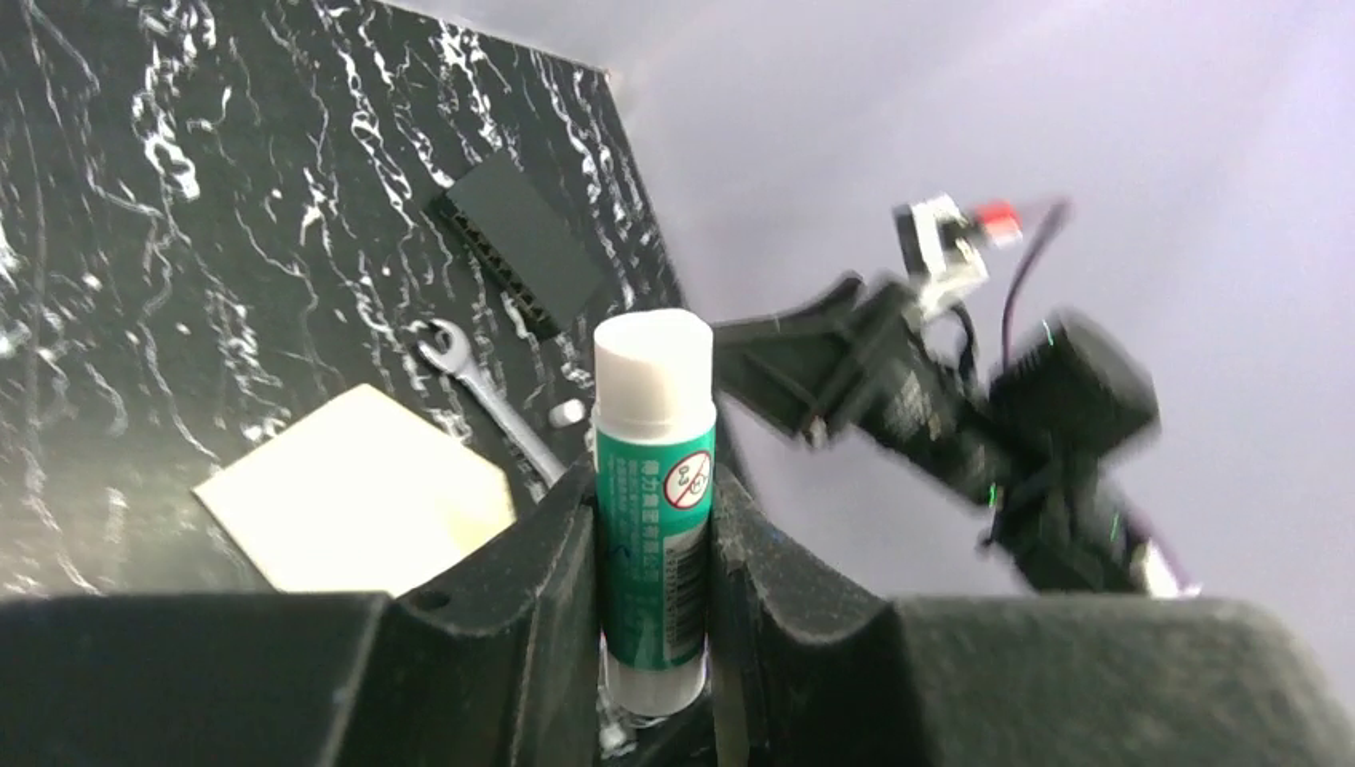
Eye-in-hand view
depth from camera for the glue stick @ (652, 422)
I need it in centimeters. 10.0 centimeters
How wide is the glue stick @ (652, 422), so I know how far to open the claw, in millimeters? 17 millimeters
